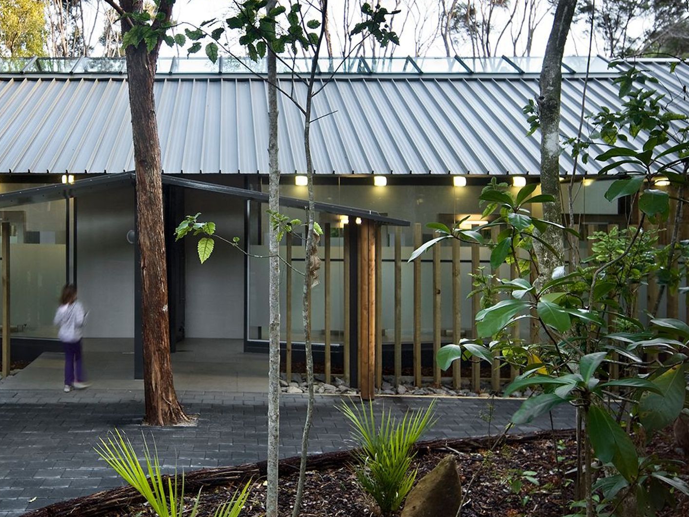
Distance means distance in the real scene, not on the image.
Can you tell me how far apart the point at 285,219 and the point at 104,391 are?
5.82 meters

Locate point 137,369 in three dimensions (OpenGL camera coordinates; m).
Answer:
(-2.54, -1.36, -8.42)

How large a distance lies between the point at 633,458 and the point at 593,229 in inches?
261

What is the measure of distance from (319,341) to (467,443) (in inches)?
183

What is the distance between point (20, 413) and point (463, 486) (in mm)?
4970

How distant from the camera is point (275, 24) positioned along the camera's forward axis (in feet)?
11.4

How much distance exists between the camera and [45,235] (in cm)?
1031

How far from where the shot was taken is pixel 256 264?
11004 millimetres

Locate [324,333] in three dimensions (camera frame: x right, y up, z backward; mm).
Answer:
(-289, -960, -9225)

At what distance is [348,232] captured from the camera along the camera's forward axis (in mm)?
8832

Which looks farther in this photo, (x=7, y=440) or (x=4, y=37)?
(x=4, y=37)

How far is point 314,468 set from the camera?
17.7 ft

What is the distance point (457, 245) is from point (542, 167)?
3485 millimetres

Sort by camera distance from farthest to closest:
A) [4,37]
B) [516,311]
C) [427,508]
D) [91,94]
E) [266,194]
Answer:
1. [4,37]
2. [91,94]
3. [266,194]
4. [427,508]
5. [516,311]

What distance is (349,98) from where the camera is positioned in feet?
42.7

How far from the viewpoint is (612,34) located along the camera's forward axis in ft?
85.4

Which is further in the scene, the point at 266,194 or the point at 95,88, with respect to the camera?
the point at 95,88

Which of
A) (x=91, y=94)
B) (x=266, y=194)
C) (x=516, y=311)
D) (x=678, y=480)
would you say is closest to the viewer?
(x=516, y=311)

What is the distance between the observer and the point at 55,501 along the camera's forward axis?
4963mm

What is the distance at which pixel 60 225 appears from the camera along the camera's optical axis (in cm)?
1053

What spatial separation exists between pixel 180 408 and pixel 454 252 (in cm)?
383

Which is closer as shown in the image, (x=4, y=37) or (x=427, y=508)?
(x=427, y=508)

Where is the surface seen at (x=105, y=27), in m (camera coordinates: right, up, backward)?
(-9.16, 8.86, -25.44)
